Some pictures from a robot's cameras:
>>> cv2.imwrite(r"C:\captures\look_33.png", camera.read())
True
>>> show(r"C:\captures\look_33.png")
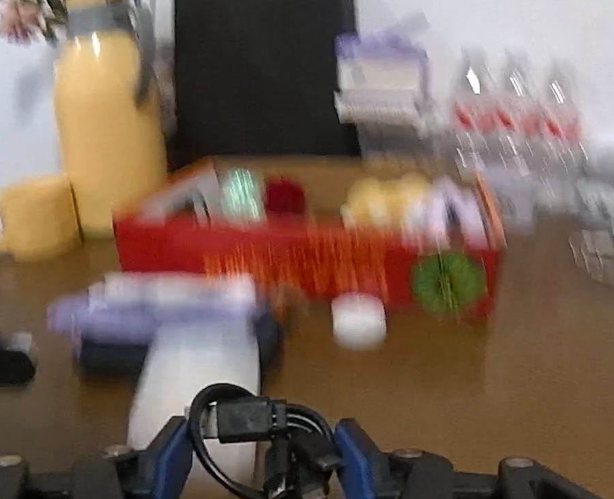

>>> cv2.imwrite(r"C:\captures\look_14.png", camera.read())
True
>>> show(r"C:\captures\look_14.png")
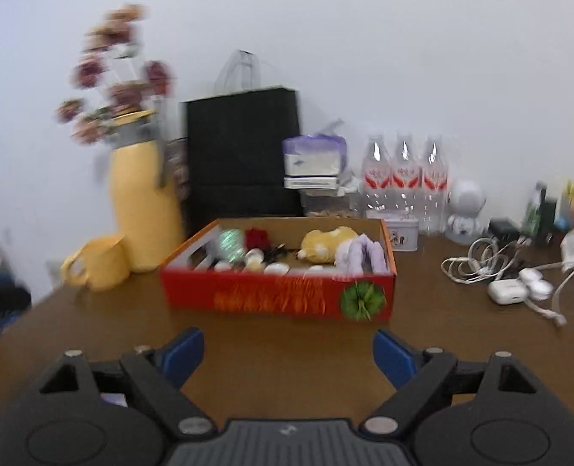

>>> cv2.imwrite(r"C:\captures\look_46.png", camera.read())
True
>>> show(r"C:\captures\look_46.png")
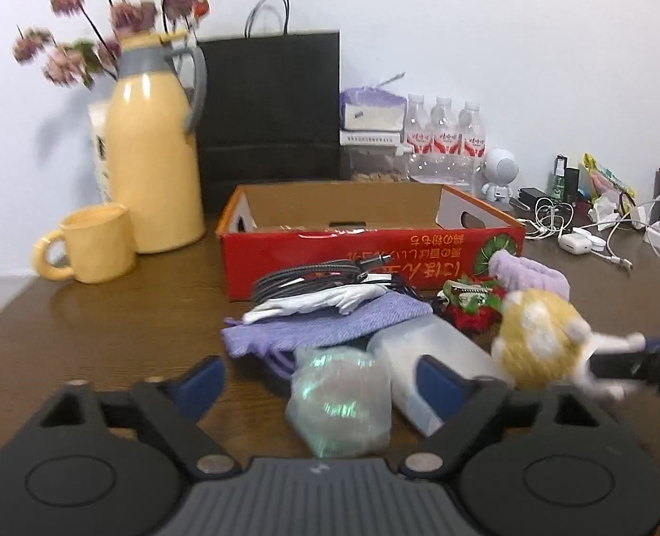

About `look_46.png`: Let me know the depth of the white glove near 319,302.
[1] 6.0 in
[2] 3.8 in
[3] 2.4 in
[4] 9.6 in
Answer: 4
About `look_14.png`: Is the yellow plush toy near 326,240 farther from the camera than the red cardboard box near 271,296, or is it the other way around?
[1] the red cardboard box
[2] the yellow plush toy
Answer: 2
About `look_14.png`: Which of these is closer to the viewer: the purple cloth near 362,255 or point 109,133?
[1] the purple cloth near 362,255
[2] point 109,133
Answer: 1
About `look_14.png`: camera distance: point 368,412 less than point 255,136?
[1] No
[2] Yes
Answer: 2
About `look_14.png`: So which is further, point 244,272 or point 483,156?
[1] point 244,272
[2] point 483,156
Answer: 2
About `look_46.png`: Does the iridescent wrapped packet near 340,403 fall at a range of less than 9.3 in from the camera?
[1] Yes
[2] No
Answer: 1
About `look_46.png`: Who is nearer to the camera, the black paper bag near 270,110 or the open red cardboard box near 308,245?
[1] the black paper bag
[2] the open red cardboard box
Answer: 2
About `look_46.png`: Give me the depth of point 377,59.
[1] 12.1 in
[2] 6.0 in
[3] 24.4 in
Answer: 3
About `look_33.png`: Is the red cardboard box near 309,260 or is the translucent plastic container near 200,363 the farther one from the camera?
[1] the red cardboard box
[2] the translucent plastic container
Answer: 1
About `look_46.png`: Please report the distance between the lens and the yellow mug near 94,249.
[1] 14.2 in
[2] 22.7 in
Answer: 1
